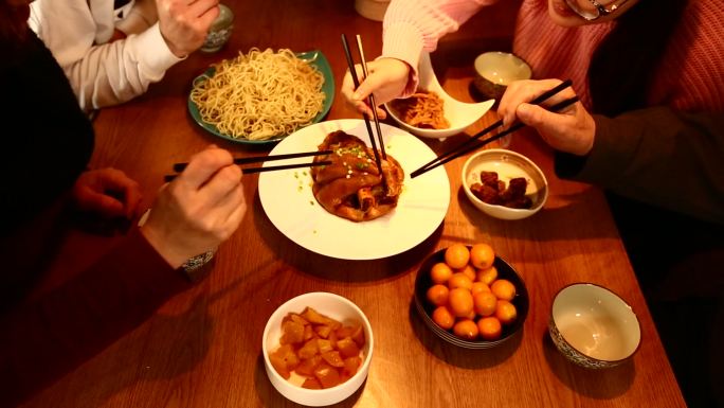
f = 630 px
the dark chopstick at column 488, row 139 depth from viewpoint = 78 centimeters
viewer distance to point column 133, row 135 = 86 centimeters
point column 563, row 70 camera distance = 97 centimeters
line length point column 133, row 135 to the dark chopstick at column 488, row 139 = 47 centimeters
